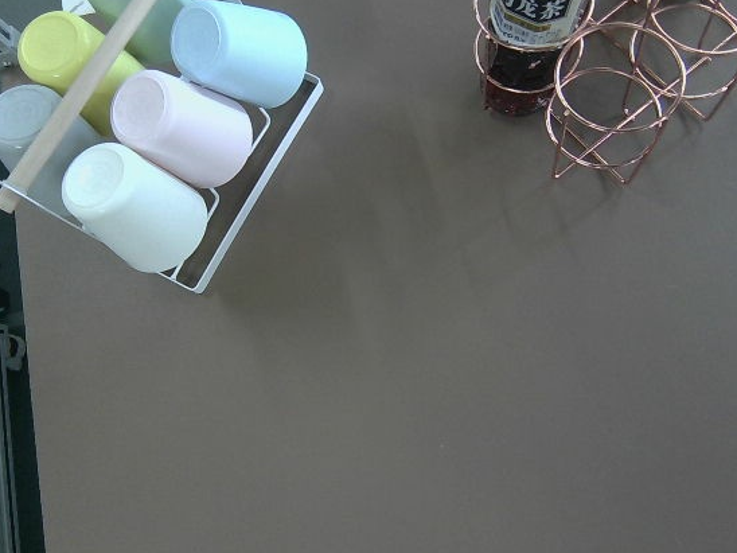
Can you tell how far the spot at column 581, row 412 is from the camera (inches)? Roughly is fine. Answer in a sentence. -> The camera is separated from the spot at column 581, row 412 by 19 inches.
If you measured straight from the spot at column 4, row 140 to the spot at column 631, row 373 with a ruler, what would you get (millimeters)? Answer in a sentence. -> As the crow flies, the spot at column 4, row 140 to the spot at column 631, row 373 is 492 millimeters.
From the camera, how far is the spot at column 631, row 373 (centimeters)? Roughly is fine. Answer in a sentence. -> The depth of the spot at column 631, row 373 is 49 centimeters.
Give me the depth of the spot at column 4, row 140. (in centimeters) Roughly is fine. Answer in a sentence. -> The z-distance from the camera to the spot at column 4, row 140 is 44 centimeters.
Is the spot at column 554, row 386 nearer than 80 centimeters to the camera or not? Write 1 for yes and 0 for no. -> 1
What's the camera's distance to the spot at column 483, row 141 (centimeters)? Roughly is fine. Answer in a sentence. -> The distance from the camera to the spot at column 483, row 141 is 55 centimeters.
